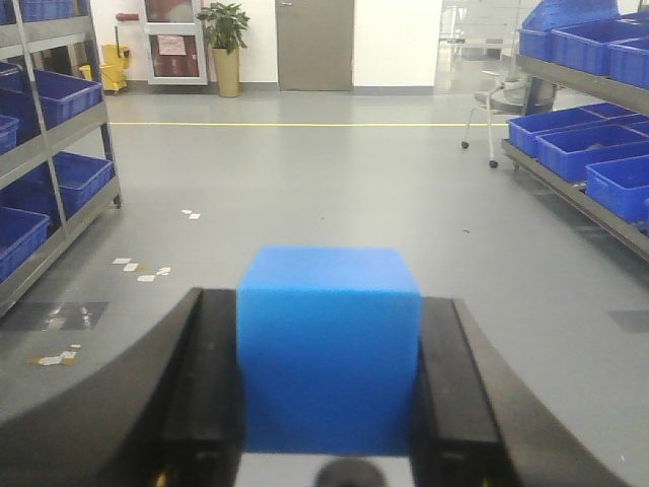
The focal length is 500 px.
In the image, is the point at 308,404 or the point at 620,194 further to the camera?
the point at 620,194

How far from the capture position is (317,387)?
100 millimetres

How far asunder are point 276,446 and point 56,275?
7.452 feet

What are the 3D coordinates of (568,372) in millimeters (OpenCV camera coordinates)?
(778, 472, 1556)

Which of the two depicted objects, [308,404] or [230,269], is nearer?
[308,404]

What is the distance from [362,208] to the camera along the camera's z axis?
269.0 centimetres

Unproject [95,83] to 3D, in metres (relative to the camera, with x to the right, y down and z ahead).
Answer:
(-1.064, -0.659, 2.449)

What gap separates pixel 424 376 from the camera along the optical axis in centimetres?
9.1

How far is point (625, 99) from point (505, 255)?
794mm

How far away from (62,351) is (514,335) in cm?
151.1

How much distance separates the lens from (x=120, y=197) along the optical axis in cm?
270.1

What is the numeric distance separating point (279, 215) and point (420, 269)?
0.84 m

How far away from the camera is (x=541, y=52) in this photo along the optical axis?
2.69m

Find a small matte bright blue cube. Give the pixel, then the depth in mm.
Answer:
(330,350), 102 mm

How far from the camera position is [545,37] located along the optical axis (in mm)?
2623

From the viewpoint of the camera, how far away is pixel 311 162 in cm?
338.1

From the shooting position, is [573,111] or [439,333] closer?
[439,333]

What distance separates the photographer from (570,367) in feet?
5.17
